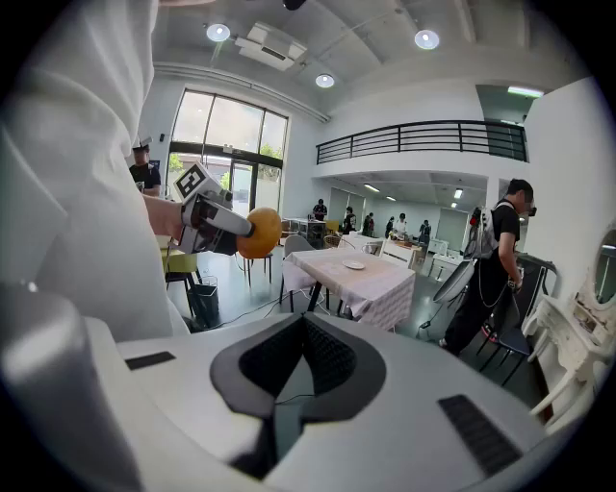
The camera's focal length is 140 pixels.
Is the surface at (339, 111) more in the foreground than the food at (259, 233)?
=> no
Does the surface at (326, 274) or the surface at (213, 126) sit farther from the camera?
=> the surface at (213, 126)
How far back from the lens is the surface at (273, 198)?
=> 4.87m
How far into the scene is the surface at (340, 197), counting from the camera?
=> 6.23m
Tell me which of the surface at (268, 284) and the surface at (416, 231) sits nearer to the lens.
=> the surface at (268, 284)
